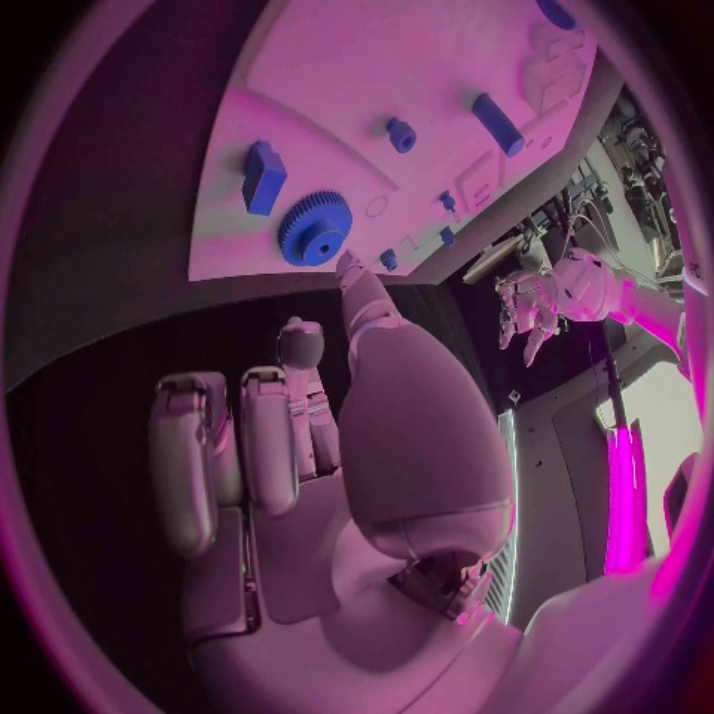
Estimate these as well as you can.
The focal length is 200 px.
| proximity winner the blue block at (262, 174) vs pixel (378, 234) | The blue block at (262, 174) |
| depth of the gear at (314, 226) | 128mm |
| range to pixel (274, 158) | 71mm |
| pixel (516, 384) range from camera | 2087mm |
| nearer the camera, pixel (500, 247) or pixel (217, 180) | Pixel (217, 180) |
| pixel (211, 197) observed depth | 80mm |
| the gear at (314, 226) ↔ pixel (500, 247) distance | 1790mm |
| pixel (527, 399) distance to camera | 2032mm |
